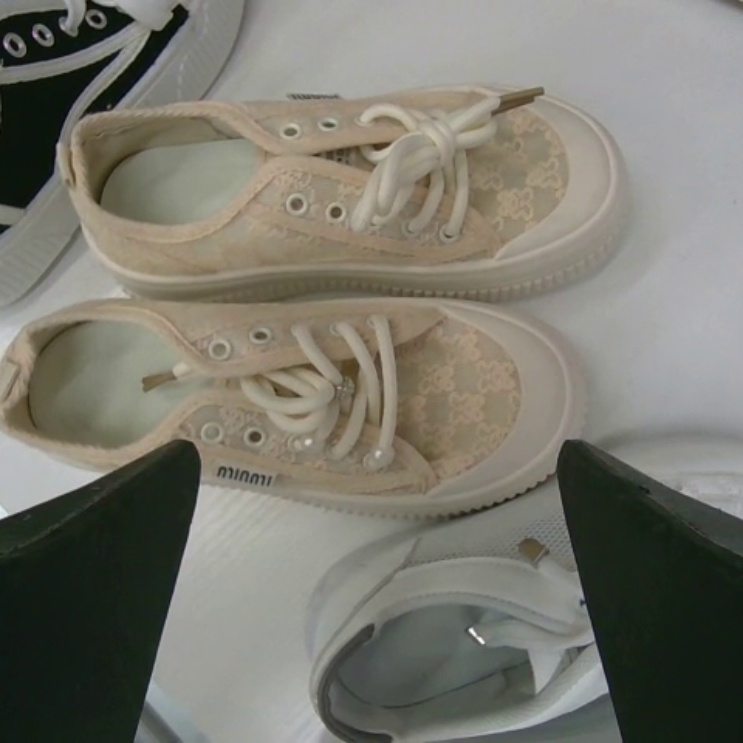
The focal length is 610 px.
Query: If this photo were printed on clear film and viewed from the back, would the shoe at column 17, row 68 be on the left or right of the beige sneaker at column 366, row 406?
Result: right
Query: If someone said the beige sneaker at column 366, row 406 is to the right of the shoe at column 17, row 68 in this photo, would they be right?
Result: yes
